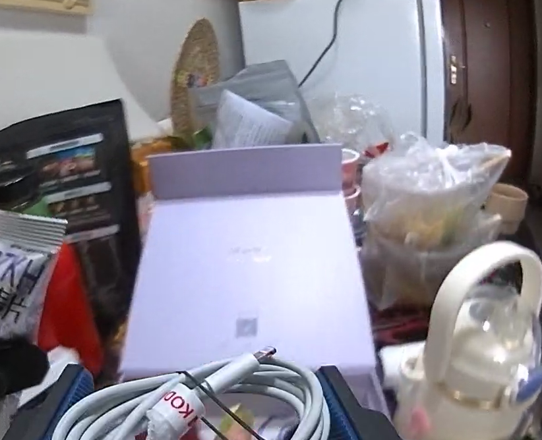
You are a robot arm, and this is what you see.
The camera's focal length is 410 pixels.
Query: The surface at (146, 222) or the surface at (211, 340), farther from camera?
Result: the surface at (146, 222)
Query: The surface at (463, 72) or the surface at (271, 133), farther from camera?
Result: the surface at (463, 72)
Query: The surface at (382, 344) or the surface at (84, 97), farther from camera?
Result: the surface at (84, 97)
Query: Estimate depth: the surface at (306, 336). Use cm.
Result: 34.3cm
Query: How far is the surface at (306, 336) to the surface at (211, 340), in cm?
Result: 8.3cm
